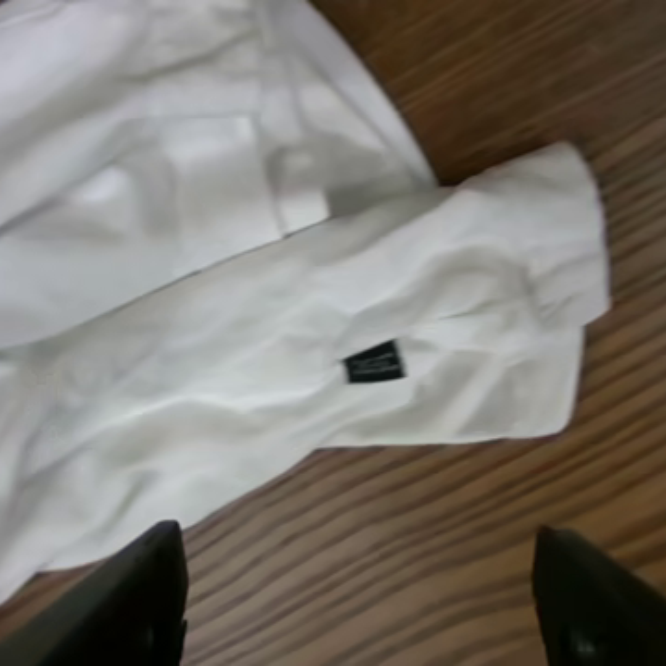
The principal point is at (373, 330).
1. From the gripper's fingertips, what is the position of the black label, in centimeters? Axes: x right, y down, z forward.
(0.0, -2.5, 7.4)
